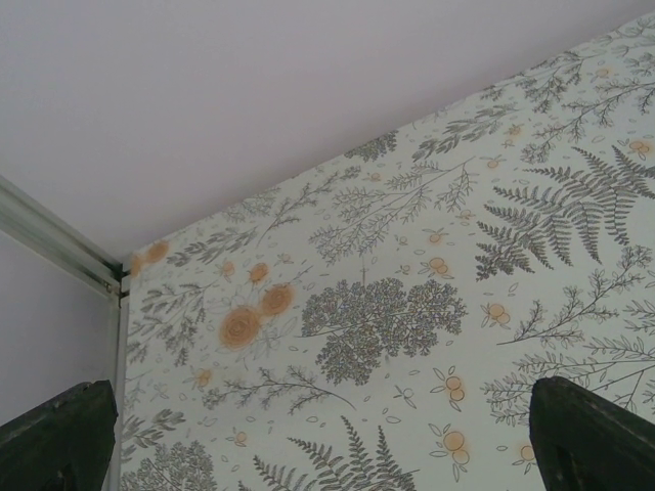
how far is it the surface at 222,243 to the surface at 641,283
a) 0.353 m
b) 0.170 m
a
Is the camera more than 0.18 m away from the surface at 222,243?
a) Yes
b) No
a
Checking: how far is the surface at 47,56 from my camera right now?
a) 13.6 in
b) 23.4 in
a
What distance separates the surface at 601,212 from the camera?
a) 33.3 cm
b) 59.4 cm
a
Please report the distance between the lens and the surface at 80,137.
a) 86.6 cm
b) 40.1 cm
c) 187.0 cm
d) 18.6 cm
b
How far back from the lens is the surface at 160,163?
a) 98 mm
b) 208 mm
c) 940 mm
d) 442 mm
d
